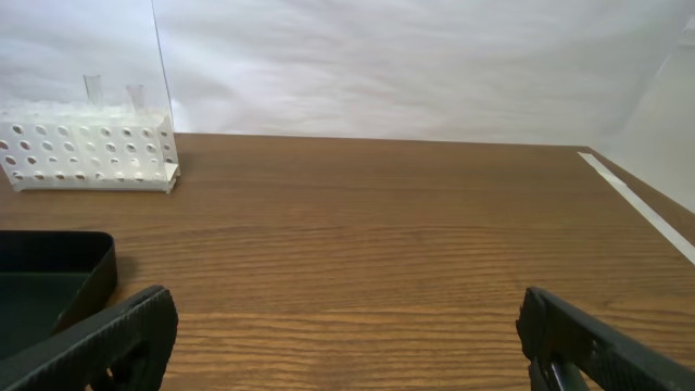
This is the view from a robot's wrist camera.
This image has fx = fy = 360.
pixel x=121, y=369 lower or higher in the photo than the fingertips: lower
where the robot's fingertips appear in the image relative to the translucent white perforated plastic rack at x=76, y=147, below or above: below
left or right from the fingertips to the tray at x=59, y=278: left
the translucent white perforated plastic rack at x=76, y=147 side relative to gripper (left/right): left
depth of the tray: 31.0 centimetres
